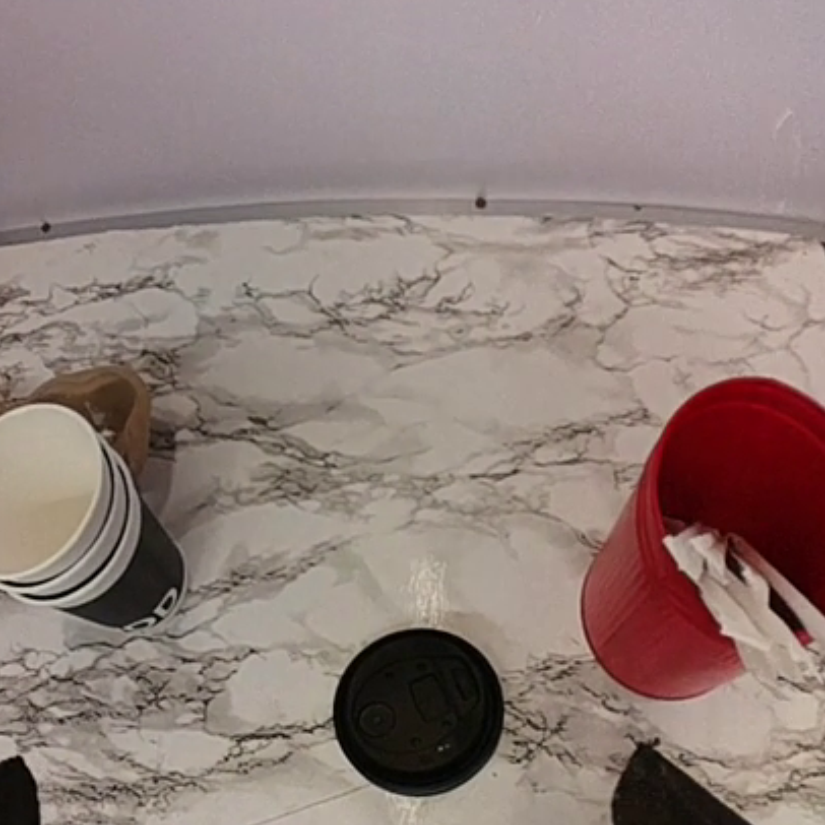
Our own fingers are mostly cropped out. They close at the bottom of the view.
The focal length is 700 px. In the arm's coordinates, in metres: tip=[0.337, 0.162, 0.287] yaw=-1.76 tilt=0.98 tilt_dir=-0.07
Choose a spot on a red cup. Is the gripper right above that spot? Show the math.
Red cup: at (754, 462)
Going straight down, the gripper lands at: (414, 808)
Gap right in the picture ≈ 0.173 m
Gap up in the picture ≈ 0.131 m
Picture right, in the arm's axes = (cos(yaw), sin(yaw)) = (cos(-1.76), sin(-1.76)) = (-0.188, -0.982)
Picture up, in the arm's axes = (-sin(yaw), cos(yaw)) = (0.982, -0.188)
Move = gap right × picture right + gap up × picture up = 0.173 × (-0.188, -0.982) + 0.131 × (0.982, -0.188) = (0.096, -0.195) m
Goal = tip + move = (0.337, 0.162) + (0.096, -0.195) = (0.433, -0.033) m
Length of the move = √(0.096² + (-0.195)²) = 0.217 m
Lined up (within 0.02 m)? 0.217 ≥ 0.02, so no
